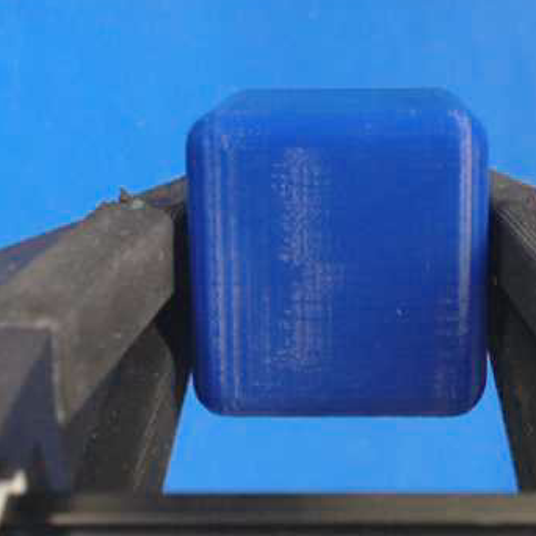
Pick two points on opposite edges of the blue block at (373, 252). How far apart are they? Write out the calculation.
True size ~ 3.8 cm
Edges: (188, 252), (488, 252)
Size in the image = 488 - 188 = 300 px
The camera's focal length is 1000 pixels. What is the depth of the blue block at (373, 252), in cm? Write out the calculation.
Depth = focal length * true size / size in the image = 1000 * 3.8 / 300 = 12.7 cm
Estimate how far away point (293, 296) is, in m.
0.12
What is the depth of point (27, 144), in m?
0.35
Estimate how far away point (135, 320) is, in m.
0.11
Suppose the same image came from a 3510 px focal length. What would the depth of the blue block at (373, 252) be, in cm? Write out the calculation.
Depth = focal length * true size / size in the image = 3510 * 3.8 / 300 = 44.5 cm
